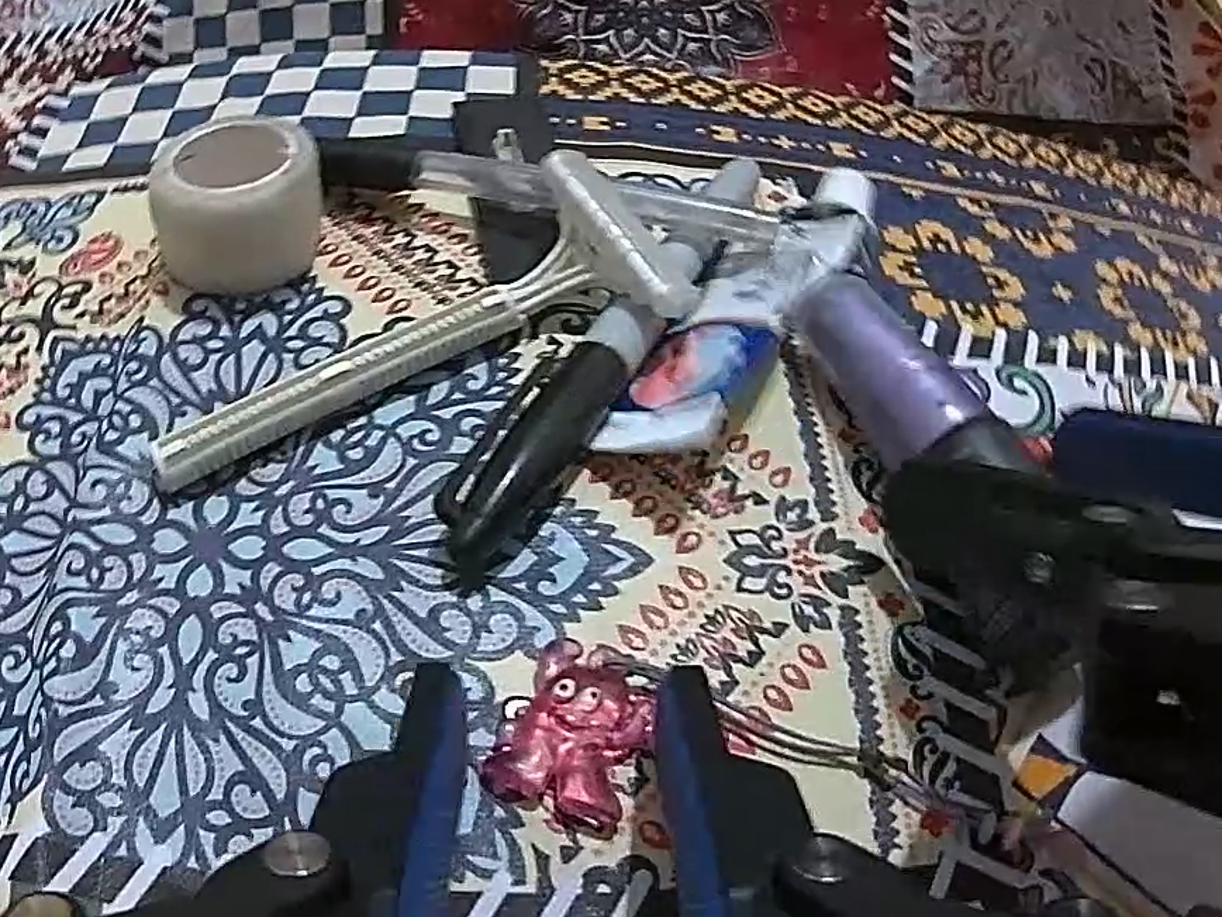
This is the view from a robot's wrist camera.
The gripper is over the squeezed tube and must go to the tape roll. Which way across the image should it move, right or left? left
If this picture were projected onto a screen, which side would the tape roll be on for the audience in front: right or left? left
